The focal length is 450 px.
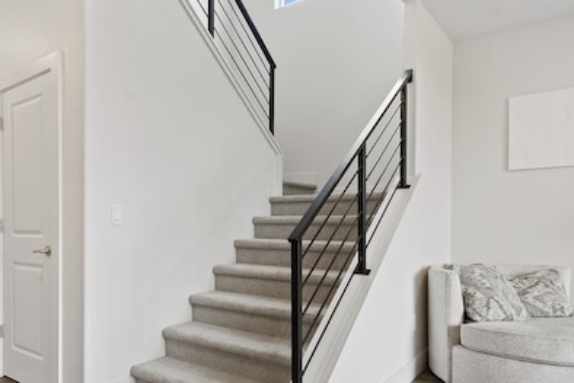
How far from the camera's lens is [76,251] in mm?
2462

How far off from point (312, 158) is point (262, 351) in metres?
2.81

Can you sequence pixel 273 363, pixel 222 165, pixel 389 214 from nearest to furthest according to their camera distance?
pixel 273 363, pixel 389 214, pixel 222 165

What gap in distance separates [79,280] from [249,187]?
5.63 ft

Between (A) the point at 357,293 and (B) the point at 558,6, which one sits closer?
(A) the point at 357,293

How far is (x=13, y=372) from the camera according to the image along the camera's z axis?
2860mm

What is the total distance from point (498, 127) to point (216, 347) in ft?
9.75

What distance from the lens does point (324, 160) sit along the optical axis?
15.9 ft

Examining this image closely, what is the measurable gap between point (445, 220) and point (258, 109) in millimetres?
1870

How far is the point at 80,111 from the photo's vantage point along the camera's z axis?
2.50 meters

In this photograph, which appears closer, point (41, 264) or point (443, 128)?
point (41, 264)

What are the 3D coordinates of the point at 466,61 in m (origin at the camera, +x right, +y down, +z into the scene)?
(1.55, -1.11, 4.14)

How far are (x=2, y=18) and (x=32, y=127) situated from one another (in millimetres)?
908

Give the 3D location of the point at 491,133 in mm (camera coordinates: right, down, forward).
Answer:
(1722, -480, 4003)

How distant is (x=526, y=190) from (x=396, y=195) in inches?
54.7

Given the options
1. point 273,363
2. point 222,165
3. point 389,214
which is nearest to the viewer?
point 273,363

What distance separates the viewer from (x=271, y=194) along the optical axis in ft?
13.6

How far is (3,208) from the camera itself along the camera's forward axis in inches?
119

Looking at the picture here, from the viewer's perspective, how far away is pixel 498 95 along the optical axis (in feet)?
13.1

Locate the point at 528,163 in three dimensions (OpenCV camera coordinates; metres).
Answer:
(1.94, -0.21, 3.82)

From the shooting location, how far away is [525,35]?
3.92 metres

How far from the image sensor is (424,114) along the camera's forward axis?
343 cm

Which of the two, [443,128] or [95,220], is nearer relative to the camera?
[95,220]
